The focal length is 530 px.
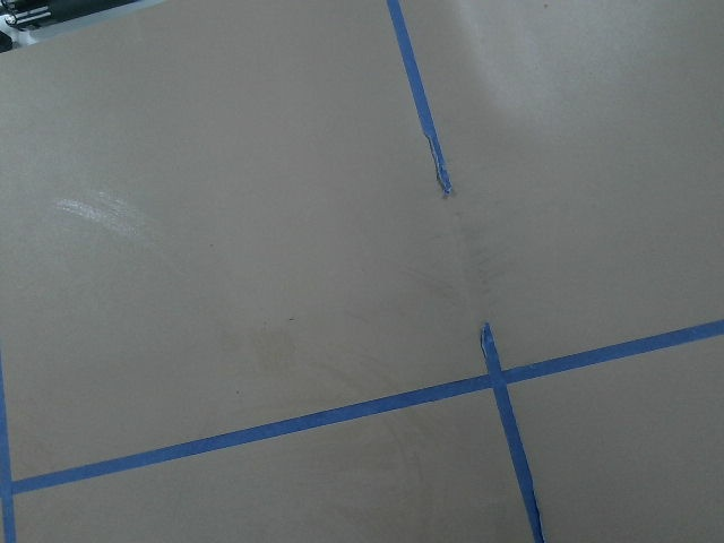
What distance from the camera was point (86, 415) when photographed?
0.427 meters

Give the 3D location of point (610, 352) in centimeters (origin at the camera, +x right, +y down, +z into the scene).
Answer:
(17.9, 5.6, 38.0)

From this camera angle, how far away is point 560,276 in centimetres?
39.5

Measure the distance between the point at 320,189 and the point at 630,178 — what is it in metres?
0.242

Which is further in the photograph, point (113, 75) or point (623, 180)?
point (113, 75)

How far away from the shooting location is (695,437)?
36.2 centimetres

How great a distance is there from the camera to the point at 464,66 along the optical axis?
43.9 centimetres

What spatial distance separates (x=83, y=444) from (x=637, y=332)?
436 mm

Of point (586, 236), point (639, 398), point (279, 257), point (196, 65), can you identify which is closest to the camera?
point (639, 398)

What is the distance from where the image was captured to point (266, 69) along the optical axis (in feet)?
1.526

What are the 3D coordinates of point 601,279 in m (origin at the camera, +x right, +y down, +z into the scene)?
(0.177, 0.004, 0.390)

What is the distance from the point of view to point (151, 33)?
0.490 metres

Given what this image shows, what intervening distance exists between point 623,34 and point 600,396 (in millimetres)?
289

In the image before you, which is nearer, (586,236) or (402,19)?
(586,236)

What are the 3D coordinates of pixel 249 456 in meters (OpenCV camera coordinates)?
(-0.087, 0.139, 0.403)

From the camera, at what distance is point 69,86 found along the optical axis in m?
0.492

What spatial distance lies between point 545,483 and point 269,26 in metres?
0.439

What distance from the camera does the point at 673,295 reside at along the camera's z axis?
1.250 feet

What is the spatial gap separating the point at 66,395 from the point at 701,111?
1.819 ft

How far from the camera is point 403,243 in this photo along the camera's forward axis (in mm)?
417

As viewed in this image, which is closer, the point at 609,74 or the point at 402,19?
the point at 609,74

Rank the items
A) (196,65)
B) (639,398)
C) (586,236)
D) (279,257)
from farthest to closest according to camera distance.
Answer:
(196,65), (279,257), (586,236), (639,398)

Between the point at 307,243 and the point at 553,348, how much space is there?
0.676 feet
